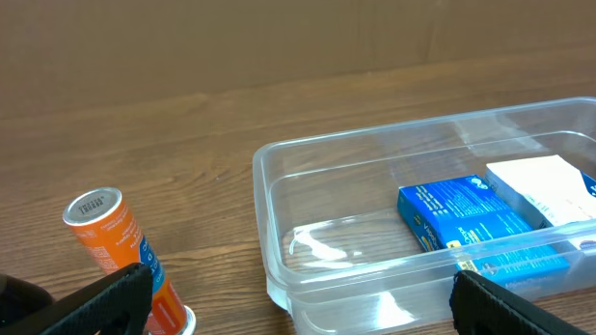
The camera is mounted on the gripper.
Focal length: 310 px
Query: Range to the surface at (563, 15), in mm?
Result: Roughly 613 millimeters from the viewpoint.
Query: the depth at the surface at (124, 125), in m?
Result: About 0.510 meters.
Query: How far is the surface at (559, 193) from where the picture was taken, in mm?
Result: 257 millimeters, roughly.
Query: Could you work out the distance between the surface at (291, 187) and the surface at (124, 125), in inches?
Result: They're about 14.7 inches apart.
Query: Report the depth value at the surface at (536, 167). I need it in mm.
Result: 285 millimeters from the camera.
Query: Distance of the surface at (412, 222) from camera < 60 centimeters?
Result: yes
